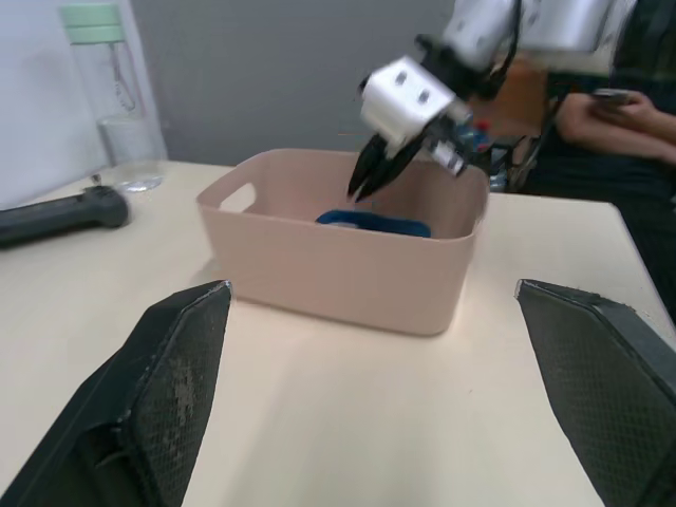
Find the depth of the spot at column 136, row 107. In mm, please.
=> ~648 mm
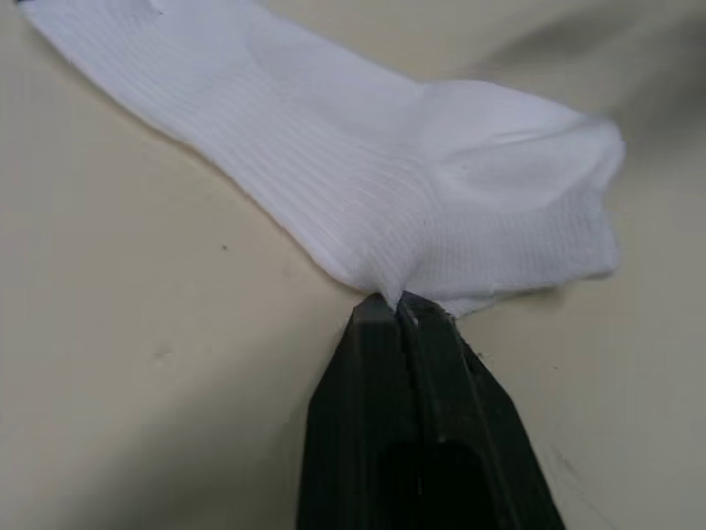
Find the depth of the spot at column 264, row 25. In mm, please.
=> ~147 mm
